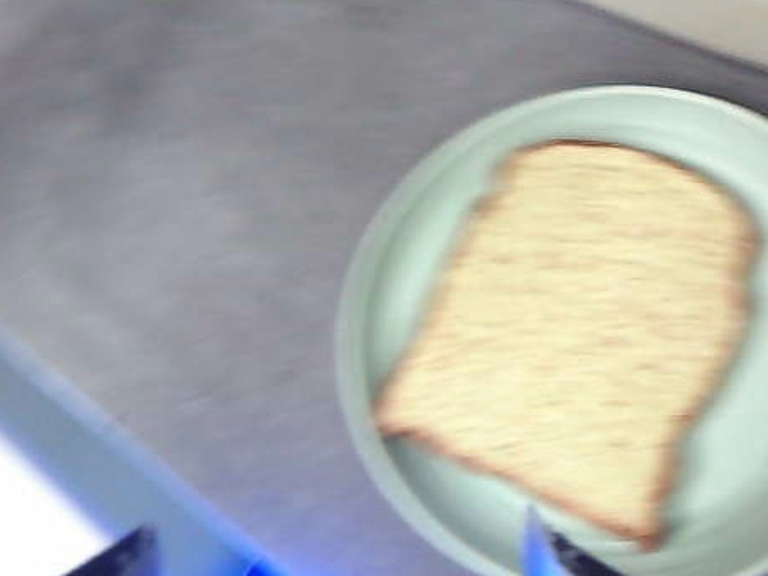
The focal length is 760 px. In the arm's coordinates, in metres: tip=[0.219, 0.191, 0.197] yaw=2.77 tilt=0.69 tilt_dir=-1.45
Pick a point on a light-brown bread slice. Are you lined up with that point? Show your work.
Light-brown bread slice: pixel (580, 332)
Going straight down, the gripper lands at: (508, 562)
Offset right in the image ≈ 0.031 m
Offset up in the image ≈ 0.087 m
Image right, in the arm's axes = (cos(yaw), sin(yaw)) = (cos(2.77), sin(2.77)) = (-0.932, 0.363)
Image up, in the arm's axes = (-sin(yaw), cos(yaw)) = (-0.363, -0.932)
Move = offset right × image right + offset up × image up = 0.031 × (-0.932, 0.363) + 0.087 × (-0.363, -0.932) = (-0.060, -0.070) m
Goal = tip + move = (0.219, 0.191) + (-0.060, -0.070) = (0.159, 0.121) m
Length of the move = √((-0.060)² + (-0.070)²) = 0.092 m
Lined up (within 0.02 m)? 0.092 ≥ 0.02, so no
